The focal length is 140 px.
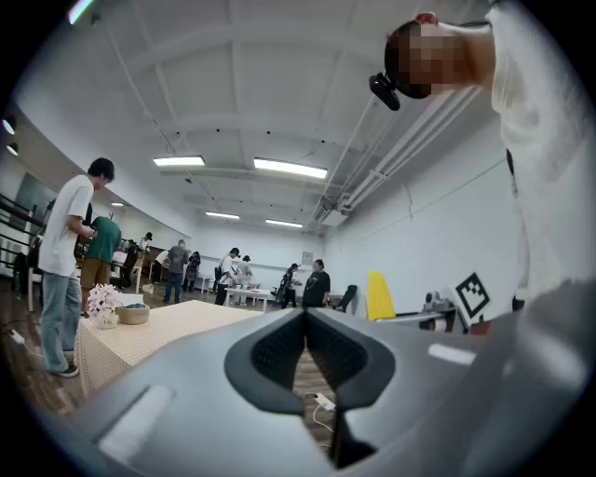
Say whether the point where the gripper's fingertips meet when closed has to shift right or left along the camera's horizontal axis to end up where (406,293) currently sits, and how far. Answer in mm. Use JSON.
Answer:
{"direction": "right", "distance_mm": 1538}

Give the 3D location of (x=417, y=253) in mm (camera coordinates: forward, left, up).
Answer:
(1623, -1637, -223)

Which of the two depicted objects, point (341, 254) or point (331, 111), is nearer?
point (331, 111)

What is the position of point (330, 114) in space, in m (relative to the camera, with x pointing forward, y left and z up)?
(1.801, -0.478, 1.994)

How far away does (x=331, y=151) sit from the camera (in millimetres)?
2556

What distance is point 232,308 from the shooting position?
4.340 feet

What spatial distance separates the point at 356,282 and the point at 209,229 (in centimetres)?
575.7

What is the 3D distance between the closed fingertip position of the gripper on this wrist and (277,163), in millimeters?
2290

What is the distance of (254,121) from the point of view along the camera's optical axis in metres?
2.010

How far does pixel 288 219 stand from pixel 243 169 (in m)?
2.614

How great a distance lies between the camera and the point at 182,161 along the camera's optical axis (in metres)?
1.870

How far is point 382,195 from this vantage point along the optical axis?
2.567 meters

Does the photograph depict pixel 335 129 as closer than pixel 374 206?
Yes

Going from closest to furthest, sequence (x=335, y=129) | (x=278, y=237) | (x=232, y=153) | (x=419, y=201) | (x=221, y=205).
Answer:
1. (x=419, y=201)
2. (x=335, y=129)
3. (x=232, y=153)
4. (x=221, y=205)
5. (x=278, y=237)

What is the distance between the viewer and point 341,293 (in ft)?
12.203

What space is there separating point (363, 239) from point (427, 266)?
1.693 meters

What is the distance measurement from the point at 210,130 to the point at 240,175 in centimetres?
125.1

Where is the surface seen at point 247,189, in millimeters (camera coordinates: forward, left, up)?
(3873, 1563, 1427)

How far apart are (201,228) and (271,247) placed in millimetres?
3152

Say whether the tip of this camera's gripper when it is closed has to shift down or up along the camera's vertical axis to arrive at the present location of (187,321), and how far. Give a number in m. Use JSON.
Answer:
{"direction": "down", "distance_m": 0.519}

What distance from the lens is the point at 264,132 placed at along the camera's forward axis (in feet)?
7.386

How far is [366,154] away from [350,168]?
80.8cm

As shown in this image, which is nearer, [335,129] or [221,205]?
[335,129]

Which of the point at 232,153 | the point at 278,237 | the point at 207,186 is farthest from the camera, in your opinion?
the point at 278,237

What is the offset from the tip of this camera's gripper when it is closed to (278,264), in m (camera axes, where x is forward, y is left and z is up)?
(5.353, 0.856, -0.986)

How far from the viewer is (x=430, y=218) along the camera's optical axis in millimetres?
1455

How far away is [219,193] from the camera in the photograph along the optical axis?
405.7 centimetres
